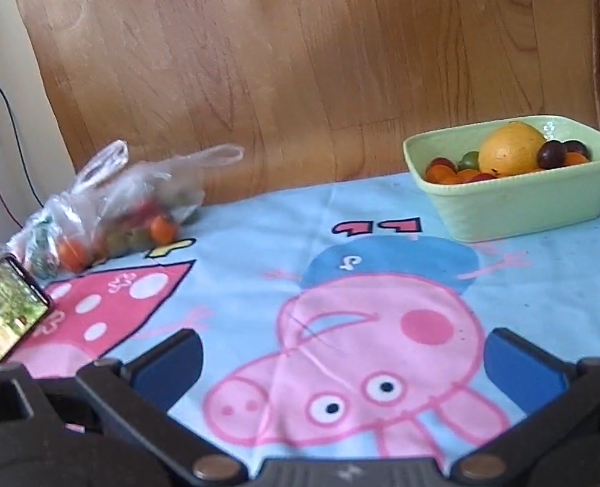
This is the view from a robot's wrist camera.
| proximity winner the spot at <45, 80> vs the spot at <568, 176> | spot at <568, 176> |
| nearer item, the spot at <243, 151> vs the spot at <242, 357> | spot at <242, 357> |
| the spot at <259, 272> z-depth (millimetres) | 358 |
